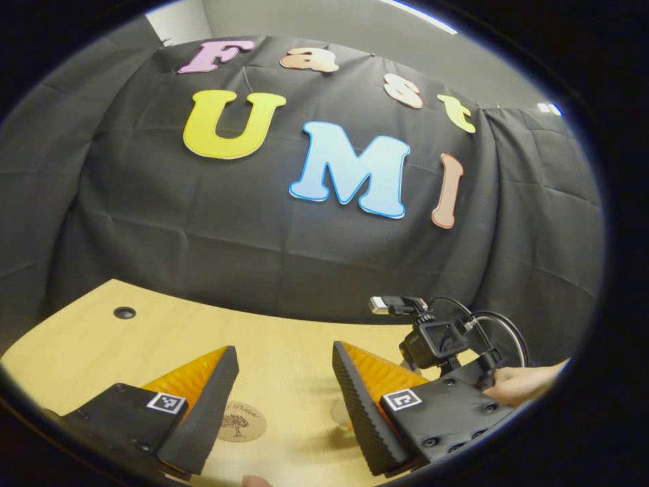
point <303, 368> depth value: 0.428 m
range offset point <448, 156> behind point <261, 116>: 0.172 m
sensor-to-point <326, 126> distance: 0.693 m
